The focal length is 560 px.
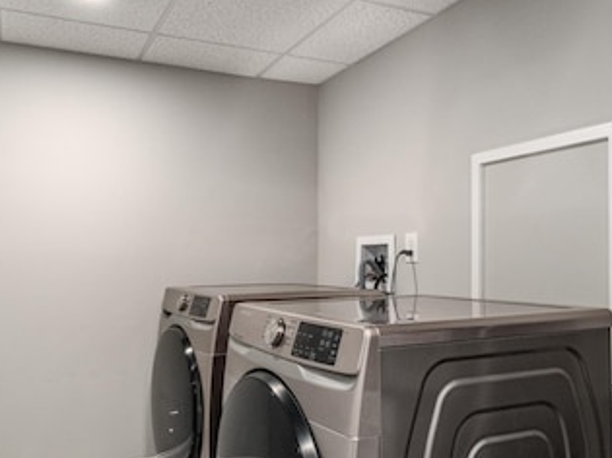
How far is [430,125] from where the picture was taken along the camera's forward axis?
7.85 ft

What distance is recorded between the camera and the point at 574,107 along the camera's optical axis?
1773 millimetres

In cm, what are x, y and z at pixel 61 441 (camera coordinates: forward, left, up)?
(259, 118, -102)

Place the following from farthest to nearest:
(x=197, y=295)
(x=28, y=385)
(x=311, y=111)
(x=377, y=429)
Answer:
(x=311, y=111) > (x=28, y=385) > (x=197, y=295) > (x=377, y=429)

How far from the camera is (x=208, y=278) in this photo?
2986mm

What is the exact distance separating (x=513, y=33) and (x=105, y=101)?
1.89 metres

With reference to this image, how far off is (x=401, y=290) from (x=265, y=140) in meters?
1.20

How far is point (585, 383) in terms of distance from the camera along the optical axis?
1.38 m

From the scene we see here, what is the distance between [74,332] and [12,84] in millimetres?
1212

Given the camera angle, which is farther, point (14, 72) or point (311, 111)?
point (311, 111)

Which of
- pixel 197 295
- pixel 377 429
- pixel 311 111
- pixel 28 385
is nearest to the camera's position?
pixel 377 429

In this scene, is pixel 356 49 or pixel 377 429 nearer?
pixel 377 429

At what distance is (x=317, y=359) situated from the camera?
1180mm

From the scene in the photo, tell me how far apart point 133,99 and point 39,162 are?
56 cm

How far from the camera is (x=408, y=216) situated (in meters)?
2.51

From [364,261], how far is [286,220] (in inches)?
24.2

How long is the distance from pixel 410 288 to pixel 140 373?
1.41 metres

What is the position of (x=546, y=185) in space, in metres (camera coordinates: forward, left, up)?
(1.85, -0.77, 0.14)

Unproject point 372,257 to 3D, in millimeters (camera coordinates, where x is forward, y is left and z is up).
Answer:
(2748, -318, -142)

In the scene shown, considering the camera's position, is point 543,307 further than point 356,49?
No

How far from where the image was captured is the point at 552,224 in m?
1.82

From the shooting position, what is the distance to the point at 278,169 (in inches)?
127

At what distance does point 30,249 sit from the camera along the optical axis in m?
2.59
